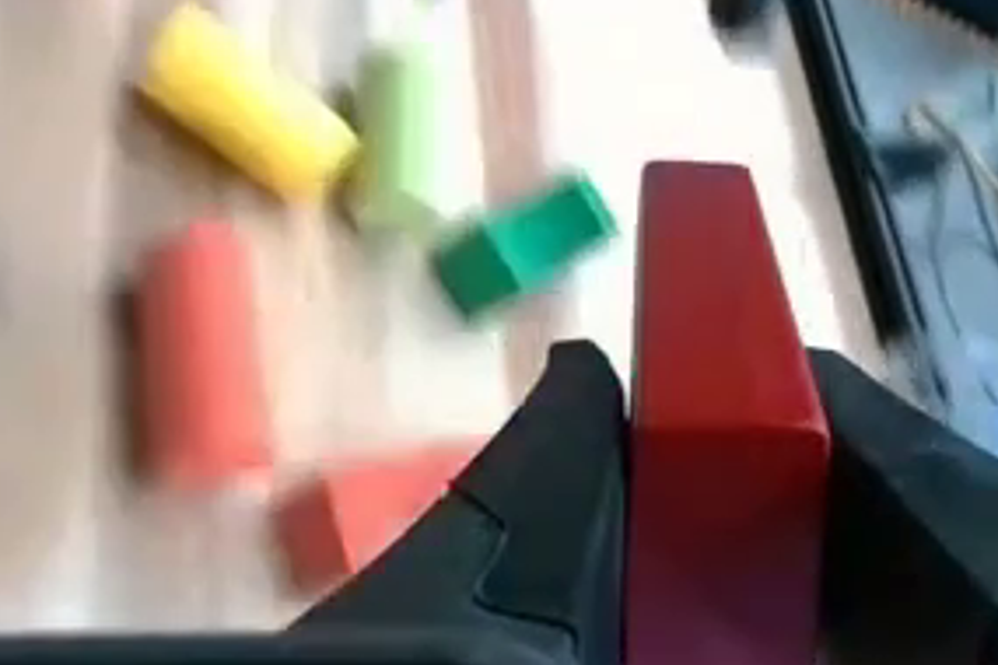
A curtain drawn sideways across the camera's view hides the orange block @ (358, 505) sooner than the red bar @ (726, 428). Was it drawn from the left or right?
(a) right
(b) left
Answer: b
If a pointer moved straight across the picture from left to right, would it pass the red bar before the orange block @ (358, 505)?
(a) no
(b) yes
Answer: a
